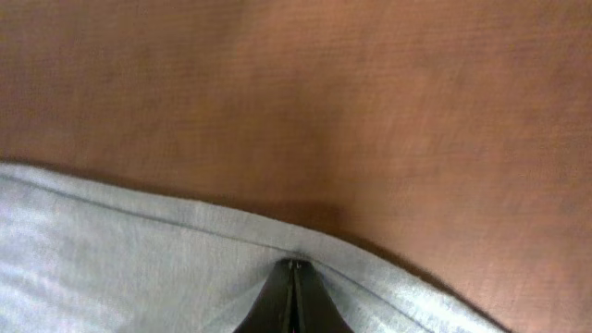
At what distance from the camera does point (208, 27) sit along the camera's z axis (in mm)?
106

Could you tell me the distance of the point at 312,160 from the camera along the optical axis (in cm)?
9.9

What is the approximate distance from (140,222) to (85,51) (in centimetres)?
6.9

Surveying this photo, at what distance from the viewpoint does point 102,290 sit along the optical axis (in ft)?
0.347

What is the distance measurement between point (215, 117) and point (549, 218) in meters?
0.111

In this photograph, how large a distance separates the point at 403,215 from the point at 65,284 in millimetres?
122

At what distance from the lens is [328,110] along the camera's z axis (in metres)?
0.099

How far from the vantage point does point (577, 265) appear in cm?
9.0

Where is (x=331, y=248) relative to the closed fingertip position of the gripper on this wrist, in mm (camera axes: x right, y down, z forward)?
(12, -9, 1)

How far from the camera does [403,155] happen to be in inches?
3.79

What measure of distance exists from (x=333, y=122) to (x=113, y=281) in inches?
3.73

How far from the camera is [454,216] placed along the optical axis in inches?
3.71

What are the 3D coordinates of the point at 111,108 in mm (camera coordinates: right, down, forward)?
(-68, -21, 111)

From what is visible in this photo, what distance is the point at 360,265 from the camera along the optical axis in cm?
9.4

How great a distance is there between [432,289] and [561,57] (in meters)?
0.082

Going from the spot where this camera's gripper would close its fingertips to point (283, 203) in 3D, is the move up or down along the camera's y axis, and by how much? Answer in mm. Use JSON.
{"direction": "up", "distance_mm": 22}

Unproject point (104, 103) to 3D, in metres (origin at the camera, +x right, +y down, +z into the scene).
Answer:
(-0.070, -0.023, 0.111)

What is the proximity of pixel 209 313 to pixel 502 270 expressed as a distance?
0.095 metres

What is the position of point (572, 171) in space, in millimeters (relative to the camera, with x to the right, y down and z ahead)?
(84, 2, 90)

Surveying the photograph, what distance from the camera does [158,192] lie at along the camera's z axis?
106 mm

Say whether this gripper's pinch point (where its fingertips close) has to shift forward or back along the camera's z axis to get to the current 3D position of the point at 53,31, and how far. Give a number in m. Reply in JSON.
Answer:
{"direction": "forward", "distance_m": 0.020}

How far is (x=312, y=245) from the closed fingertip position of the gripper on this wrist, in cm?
1.1
